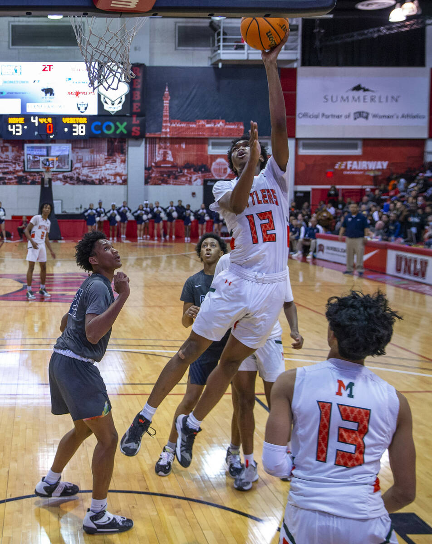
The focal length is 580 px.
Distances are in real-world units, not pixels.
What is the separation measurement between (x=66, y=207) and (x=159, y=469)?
25.5 meters

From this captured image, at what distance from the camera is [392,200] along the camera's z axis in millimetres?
22672

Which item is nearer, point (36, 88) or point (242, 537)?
point (242, 537)

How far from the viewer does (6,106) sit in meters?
26.3

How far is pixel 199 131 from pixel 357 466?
27.4 meters

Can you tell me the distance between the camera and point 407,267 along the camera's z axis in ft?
49.1

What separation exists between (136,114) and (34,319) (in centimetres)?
1978

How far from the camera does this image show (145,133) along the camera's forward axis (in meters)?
28.1

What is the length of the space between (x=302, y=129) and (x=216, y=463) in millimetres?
25705

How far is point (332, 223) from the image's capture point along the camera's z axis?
22.0 m

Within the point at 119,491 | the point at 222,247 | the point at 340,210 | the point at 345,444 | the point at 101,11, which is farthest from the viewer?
the point at 340,210

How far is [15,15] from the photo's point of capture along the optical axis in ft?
10.9

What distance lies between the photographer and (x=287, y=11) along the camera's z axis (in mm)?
3381

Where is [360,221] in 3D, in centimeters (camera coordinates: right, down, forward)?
(382, -134, 1547)

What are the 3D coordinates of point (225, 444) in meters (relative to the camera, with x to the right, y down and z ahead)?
(0.08, 1.45, 4.90)

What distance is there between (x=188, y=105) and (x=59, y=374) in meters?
26.2

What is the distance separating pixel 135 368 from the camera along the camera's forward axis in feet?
23.1

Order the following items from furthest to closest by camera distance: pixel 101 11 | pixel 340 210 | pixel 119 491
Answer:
pixel 340 210
pixel 119 491
pixel 101 11

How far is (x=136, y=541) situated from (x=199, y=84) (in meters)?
26.8

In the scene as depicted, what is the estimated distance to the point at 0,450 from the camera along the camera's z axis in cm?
462

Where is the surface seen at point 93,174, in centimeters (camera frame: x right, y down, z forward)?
(-599, -475, 2848)

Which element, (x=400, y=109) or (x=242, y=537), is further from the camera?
(x=400, y=109)

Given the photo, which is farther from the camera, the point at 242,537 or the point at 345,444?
the point at 242,537
